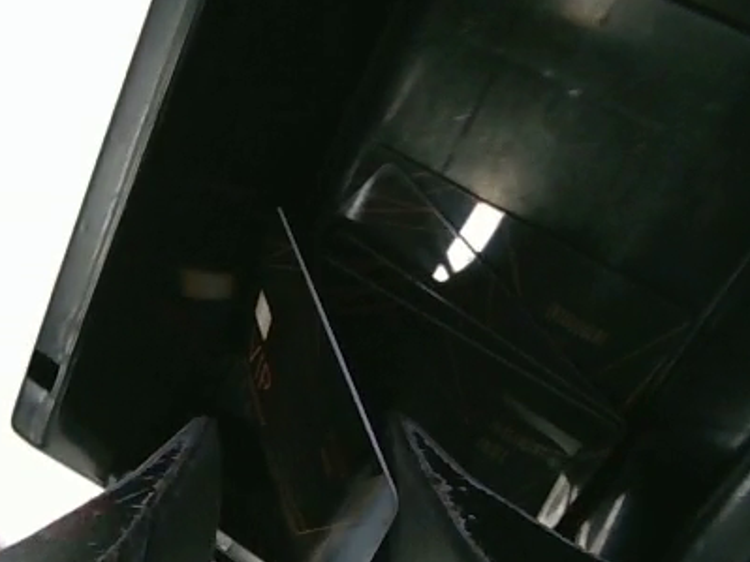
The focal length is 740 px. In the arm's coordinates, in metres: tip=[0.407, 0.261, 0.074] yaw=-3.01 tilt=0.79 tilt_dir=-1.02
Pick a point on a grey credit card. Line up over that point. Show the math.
Grey credit card: at (324, 453)
Where the gripper would land: (312, 426)
Error right in the image ≈ 0.005 m
Error up in the image ≈ -0.004 m
Image right, in the arm's axes = (cos(yaw), sin(yaw)) = (cos(-3.01), sin(-3.01)) = (-0.991, -0.131)
Image up, in the arm's axes = (-sin(yaw), cos(yaw)) = (0.131, -0.991)
Move = error right · image right + error up · image up = 0.005 · (-0.991, -0.131) + (-0.004) · (0.131, -0.991) = (-0.005, 0.003) m
New position = tip + move = (0.407, 0.261) + (-0.005, 0.003) = (0.402, 0.264) m
Length of the move = √((-0.005)² + 0.003²) = 0.006 m
Already lined up (within 0.02 m)? 0.006 < 0.02, so yes
